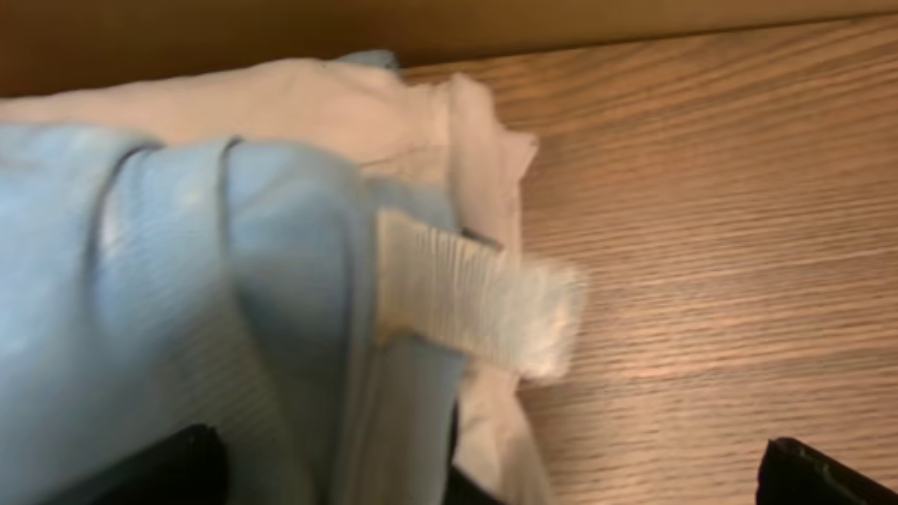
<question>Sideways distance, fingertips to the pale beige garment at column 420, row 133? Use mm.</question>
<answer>left 28 mm</answer>
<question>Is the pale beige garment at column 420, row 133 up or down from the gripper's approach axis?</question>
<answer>up</answer>
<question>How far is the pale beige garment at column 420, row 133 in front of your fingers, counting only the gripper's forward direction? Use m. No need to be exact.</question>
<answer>about 0.13 m</answer>
